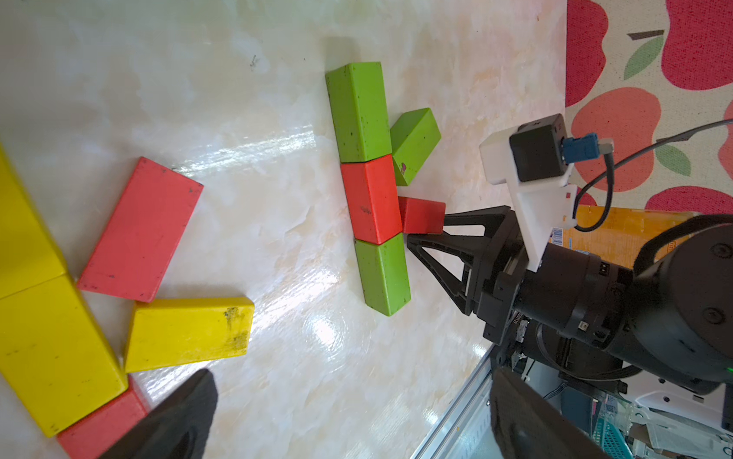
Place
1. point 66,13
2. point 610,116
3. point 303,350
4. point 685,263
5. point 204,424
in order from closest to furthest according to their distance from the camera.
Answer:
point 204,424 < point 66,13 < point 685,263 < point 303,350 < point 610,116

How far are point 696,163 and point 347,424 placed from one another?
69.5 centimetres

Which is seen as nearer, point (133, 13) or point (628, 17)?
point (133, 13)

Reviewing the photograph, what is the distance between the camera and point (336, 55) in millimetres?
209

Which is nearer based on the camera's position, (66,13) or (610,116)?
(66,13)

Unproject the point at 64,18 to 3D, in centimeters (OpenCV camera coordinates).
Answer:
(-13.0, -8.5, 11.6)

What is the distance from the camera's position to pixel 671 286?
0.518ft

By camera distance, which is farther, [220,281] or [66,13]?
[220,281]

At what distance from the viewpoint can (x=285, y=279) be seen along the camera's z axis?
206mm

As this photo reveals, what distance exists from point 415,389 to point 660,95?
2.045ft

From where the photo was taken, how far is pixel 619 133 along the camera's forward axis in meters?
0.57

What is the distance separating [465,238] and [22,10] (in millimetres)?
273

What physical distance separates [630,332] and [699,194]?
0.55m

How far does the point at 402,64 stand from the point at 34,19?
0.756ft

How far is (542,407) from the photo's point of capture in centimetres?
7.8

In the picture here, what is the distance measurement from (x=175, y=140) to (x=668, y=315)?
0.899 ft

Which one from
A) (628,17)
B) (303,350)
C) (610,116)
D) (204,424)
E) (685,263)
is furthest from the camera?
(610,116)

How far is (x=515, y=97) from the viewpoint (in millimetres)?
416

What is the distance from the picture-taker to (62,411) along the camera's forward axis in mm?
125

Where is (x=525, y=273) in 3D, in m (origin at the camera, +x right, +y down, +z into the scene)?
(0.117, 0.030, 0.221)

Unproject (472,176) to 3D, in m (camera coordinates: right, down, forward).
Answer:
(0.130, -0.062, 0.362)

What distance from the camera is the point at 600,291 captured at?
0.21m

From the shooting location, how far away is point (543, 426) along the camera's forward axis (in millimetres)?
74
